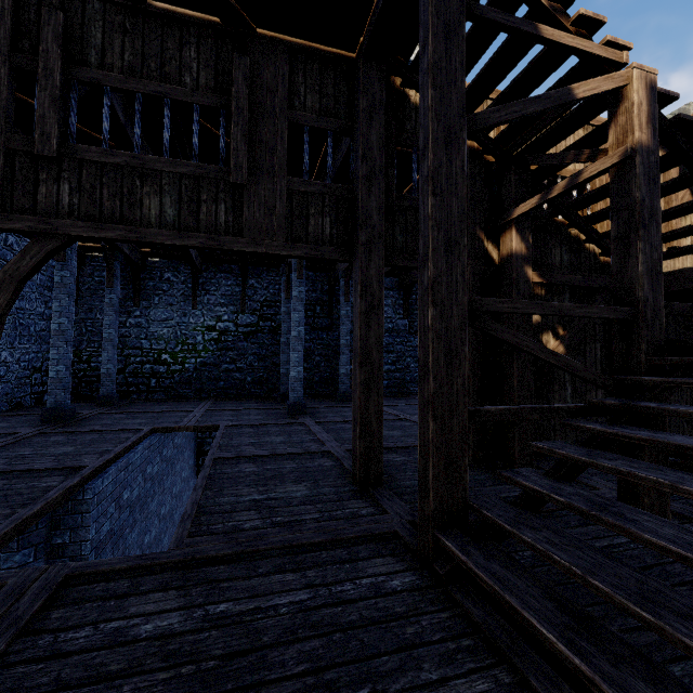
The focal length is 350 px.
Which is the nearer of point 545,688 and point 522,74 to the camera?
point 545,688

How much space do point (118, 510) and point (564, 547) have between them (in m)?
6.57

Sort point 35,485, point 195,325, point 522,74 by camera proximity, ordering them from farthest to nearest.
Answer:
point 195,325 → point 35,485 → point 522,74

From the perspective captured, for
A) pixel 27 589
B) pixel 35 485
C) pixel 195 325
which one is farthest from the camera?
pixel 195 325

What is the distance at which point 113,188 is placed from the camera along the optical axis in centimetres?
404

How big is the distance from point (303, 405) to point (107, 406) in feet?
22.5

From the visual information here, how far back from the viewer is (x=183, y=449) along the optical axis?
1187 cm

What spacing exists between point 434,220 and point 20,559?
19.7 feet

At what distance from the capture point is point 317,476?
488 cm

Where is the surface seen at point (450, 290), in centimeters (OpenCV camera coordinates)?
(84, -45, 280)

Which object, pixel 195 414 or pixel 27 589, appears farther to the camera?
pixel 195 414

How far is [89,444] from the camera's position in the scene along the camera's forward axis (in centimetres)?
663

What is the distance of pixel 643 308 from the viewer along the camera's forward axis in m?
3.41

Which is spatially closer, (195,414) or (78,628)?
(78,628)

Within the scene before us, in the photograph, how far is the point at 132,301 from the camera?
14586 mm

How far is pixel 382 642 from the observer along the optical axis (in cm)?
201

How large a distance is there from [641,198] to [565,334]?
2.72 m

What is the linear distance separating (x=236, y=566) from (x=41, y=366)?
1441 centimetres

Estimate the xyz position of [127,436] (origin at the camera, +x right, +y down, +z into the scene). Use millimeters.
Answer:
(-4627, 1908, 7312)

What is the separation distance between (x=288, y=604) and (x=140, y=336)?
1500 cm

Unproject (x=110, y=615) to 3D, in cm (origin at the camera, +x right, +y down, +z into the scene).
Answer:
(-149, 171, 220)

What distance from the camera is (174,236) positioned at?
417 cm

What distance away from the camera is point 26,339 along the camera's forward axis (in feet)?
38.8
